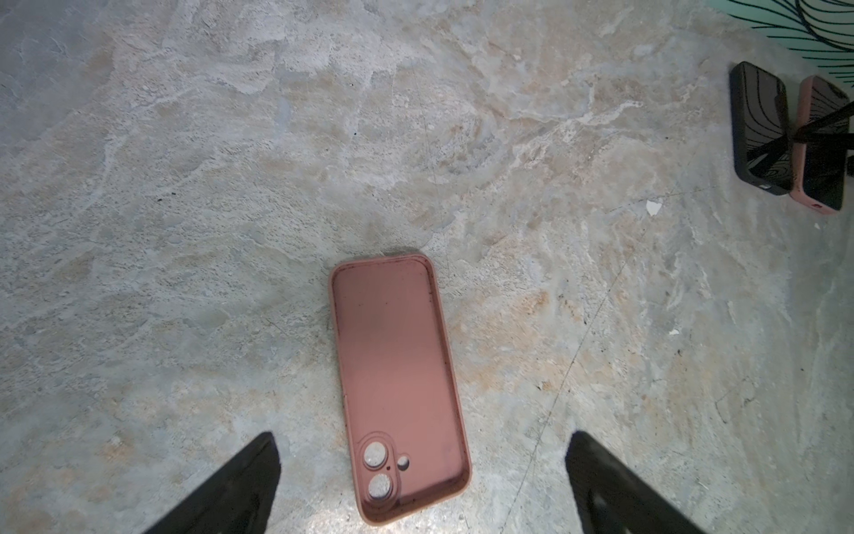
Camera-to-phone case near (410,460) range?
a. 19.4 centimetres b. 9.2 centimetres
a
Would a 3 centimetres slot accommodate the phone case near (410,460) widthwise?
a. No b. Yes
a
